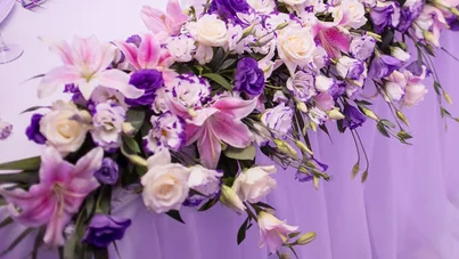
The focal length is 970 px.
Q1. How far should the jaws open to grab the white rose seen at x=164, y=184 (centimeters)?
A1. 7 centimeters.

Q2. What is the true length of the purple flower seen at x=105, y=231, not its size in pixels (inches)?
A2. 3 inches.

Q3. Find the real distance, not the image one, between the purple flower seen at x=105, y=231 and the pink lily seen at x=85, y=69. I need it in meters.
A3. 0.25 meters.

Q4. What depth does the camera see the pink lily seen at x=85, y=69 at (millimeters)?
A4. 1501 millimeters.

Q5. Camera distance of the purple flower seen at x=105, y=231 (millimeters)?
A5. 1437 millimeters.

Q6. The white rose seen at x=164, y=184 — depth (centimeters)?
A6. 146 centimeters.

